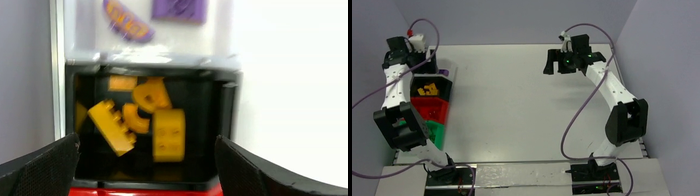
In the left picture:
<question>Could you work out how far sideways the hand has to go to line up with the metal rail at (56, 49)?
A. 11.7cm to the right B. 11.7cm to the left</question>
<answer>B</answer>
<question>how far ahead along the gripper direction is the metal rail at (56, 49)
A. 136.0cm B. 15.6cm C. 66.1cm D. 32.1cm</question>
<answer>B</answer>
